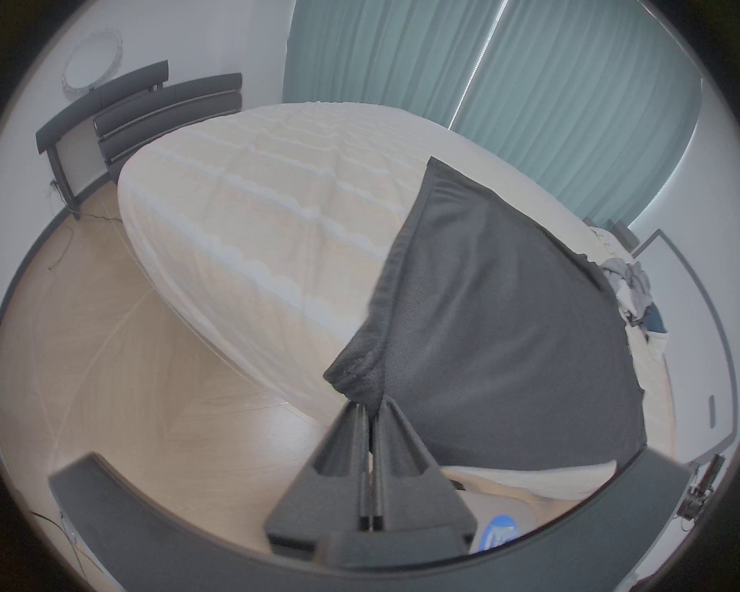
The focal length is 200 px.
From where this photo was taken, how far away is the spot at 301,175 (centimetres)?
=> 20.6
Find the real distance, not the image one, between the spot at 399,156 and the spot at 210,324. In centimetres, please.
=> 41.0
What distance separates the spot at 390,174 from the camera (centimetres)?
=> 26.6
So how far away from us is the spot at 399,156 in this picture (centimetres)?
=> 32.8
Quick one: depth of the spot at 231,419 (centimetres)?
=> 38.2
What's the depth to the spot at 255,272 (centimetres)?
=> 13.6
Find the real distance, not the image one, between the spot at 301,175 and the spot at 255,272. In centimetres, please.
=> 14.3
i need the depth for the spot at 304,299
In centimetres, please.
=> 13.4
